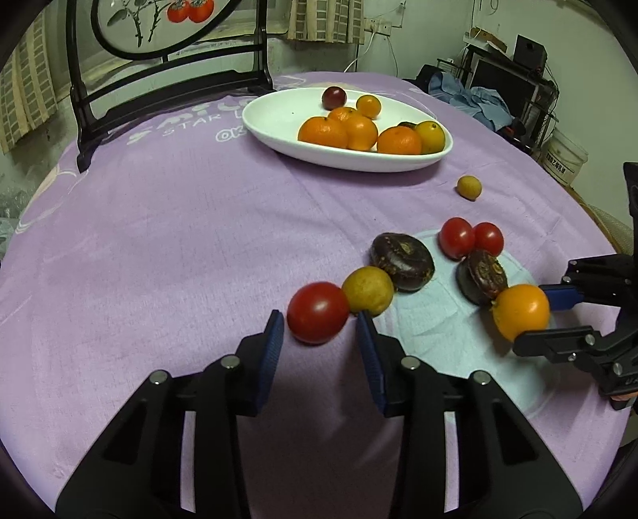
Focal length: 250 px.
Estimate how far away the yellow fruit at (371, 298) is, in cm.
13.0
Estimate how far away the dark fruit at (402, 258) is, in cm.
14.7
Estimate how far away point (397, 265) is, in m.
0.132
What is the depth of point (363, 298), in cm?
11.9
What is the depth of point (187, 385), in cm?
6.6
